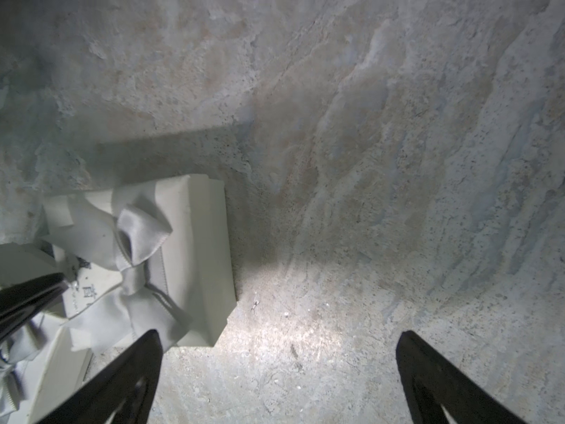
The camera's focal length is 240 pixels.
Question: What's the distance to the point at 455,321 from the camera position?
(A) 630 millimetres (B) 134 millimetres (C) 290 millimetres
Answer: B

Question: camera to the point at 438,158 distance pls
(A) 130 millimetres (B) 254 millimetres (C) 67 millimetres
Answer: A

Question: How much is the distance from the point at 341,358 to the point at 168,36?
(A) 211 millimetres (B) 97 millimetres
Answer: A

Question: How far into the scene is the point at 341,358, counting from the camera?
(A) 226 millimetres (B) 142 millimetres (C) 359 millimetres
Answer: B

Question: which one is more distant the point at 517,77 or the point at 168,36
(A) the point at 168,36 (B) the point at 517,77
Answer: A

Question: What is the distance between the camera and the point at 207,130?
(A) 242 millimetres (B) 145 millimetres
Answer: B

